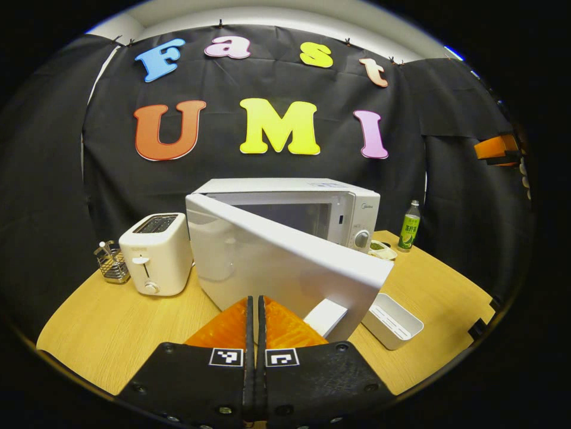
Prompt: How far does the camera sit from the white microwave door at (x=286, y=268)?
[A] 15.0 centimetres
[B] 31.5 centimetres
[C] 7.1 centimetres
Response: A

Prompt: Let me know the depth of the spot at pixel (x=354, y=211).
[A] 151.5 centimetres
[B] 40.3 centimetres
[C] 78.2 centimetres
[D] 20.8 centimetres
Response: B

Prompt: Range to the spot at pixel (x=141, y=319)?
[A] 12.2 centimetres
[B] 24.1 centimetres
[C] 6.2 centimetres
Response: B

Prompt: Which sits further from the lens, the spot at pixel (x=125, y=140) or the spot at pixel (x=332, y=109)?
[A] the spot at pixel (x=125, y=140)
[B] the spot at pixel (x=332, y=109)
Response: B

